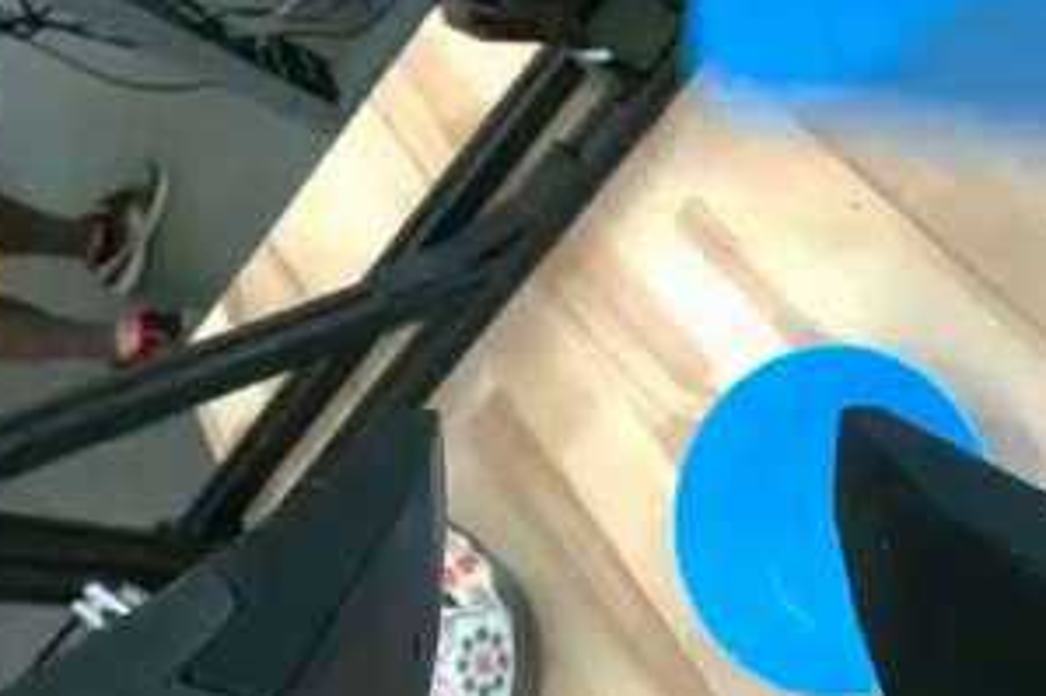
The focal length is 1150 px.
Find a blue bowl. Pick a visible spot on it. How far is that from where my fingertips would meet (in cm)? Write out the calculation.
Where the fingertips would meet: pixel (671, 476), depth ≈ 10.9 cm
Blue bowl: pixel (753, 508), depth ≈ 43.4 cm
Ahead = object depth - fingertip depth = 43.4 - 10.9 = 32.5 cm
Right of the fingertips ≈ 6.3 cm
Down from the fingertips ≈ 6.8 cm
Total distance = sqrt(ahead^2 + right^2 + down^2) = sqrt(32.5^2 + 6.3^2 + 6.8^2) = 33.8 cm
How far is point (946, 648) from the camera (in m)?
0.090
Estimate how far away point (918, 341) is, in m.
0.432
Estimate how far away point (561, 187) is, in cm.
54.2
